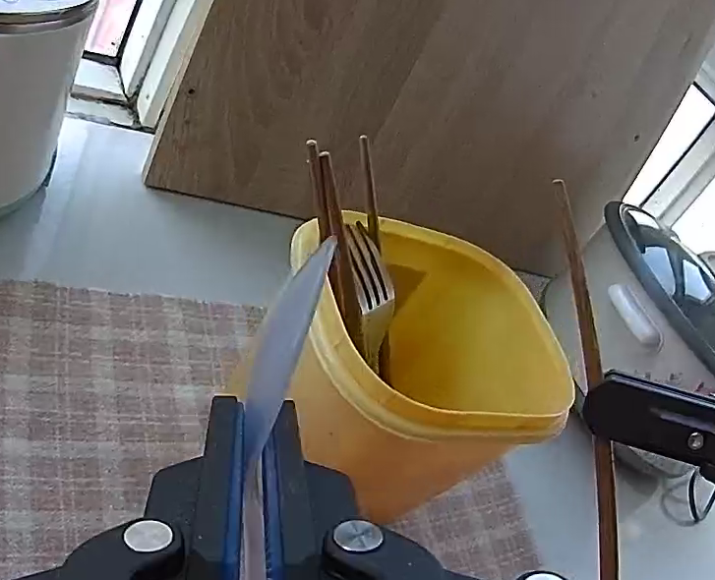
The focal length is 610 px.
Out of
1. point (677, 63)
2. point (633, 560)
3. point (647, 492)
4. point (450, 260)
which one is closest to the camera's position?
point (450, 260)

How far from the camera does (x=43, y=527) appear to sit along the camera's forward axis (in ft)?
0.764

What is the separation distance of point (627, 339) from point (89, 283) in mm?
421

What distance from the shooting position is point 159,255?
0.399 m

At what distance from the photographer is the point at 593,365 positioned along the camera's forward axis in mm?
186

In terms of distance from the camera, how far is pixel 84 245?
0.365 m

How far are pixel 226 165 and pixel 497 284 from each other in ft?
0.778

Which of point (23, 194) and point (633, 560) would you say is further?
point (633, 560)

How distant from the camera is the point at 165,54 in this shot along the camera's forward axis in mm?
449

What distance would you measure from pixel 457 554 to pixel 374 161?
320mm

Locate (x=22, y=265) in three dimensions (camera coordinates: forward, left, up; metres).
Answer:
(0.324, 0.199, 0.013)

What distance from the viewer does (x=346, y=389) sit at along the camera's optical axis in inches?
8.30

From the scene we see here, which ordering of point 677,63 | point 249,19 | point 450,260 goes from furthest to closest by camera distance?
point 677,63
point 249,19
point 450,260

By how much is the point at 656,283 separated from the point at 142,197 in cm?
42.0

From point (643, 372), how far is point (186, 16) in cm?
47.3

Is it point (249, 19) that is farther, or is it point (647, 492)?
point (647, 492)

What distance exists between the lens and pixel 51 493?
0.808ft

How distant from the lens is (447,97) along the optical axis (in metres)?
0.499

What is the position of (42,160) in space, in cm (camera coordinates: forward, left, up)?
(34.0, 19.7, 8.2)

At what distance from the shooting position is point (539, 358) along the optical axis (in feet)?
1.000

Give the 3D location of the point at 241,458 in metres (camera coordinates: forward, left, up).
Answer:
(0.100, 0.019, -0.029)

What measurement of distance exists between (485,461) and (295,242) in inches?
5.18

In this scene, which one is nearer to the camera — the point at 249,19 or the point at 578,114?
the point at 249,19
